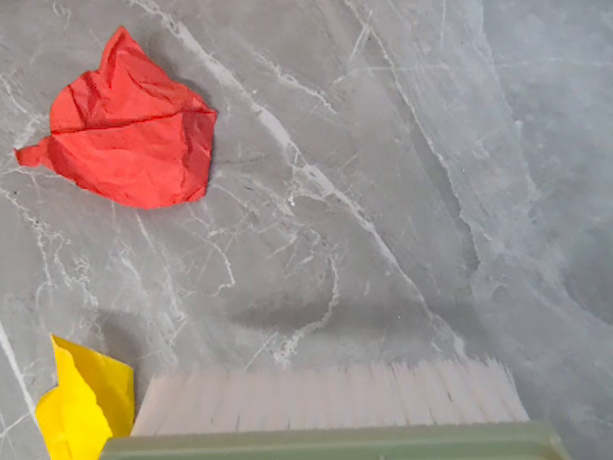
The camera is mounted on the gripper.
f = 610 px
* **camera-to-point column 48, row 242 distance:** 9.7 in
* **est. distance point column 35, row 122 to point column 451, row 34:** 7.0 in
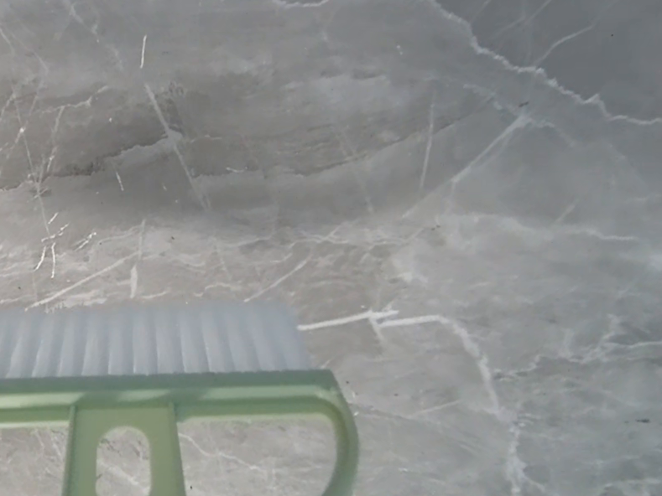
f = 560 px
* **camera-to-point column 482, row 449 distance:** 8.6 in
* **est. distance point column 205, row 201 to point column 83, row 377:** 4.5 in
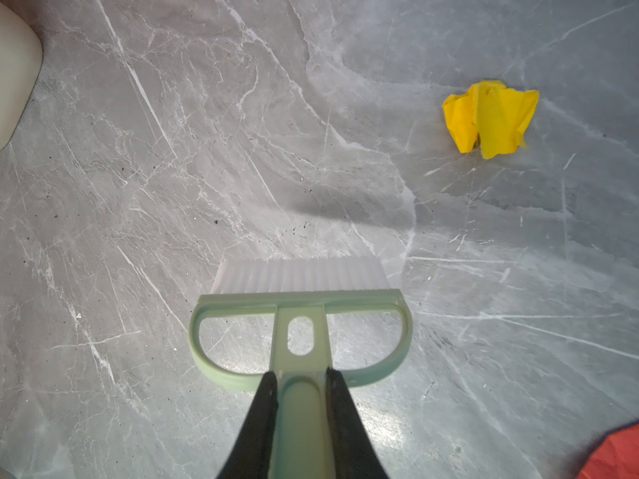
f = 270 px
* **camera-to-point column 389, row 106 distance:** 8.8 in
* **est. distance point column 551, row 264 to point column 66, row 220:** 18.6 in
